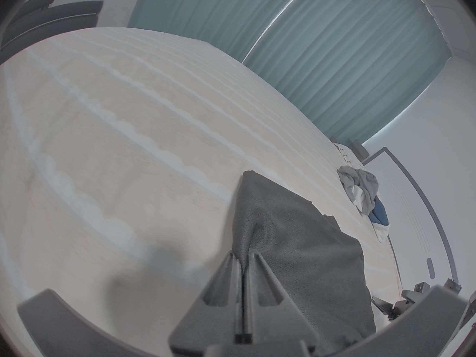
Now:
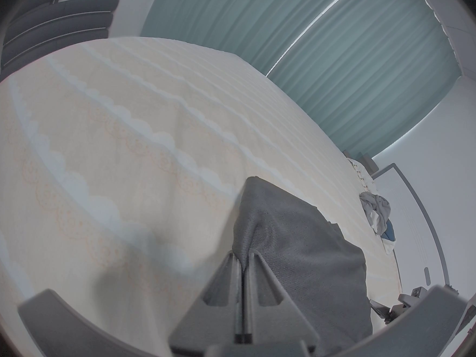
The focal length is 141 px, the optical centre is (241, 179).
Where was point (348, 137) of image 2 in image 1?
[334, 122]
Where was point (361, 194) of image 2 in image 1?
[339, 168]
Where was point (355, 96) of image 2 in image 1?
[337, 77]
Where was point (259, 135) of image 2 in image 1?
[148, 67]
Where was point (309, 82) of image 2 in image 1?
[287, 65]
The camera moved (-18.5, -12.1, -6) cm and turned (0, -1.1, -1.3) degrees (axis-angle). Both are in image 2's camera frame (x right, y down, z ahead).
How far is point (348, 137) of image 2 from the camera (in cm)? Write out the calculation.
Same point in image 1: (334, 122)
Lens distortion: too large to triangulate
Depth by eye ≈ 141.4 cm
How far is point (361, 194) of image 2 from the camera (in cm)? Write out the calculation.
Same point in image 1: (339, 168)
Lens distortion: too large to triangulate
Depth by eye ≈ 62.2 cm
